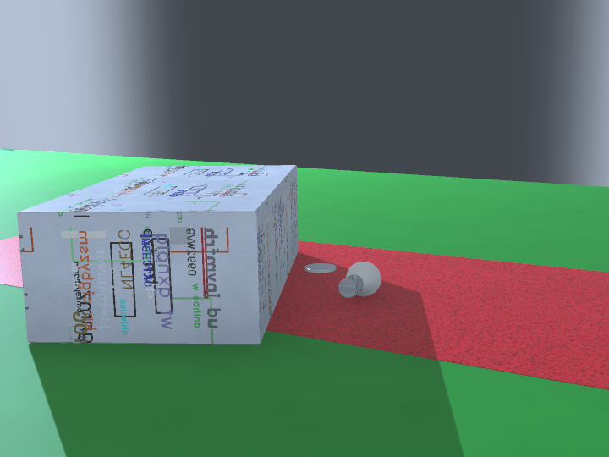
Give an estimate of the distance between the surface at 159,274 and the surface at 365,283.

134 mm

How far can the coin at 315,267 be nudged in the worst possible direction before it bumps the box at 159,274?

10 mm

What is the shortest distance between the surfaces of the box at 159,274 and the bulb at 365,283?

37 mm

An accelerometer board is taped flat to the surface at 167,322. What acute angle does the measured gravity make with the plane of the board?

0 degrees

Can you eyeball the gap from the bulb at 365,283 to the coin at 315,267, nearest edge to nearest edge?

55 mm

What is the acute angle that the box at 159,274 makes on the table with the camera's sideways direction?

86 degrees

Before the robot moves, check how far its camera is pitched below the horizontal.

10 degrees

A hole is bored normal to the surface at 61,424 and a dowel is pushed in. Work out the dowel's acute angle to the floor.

90 degrees

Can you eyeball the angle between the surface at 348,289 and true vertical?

0 degrees

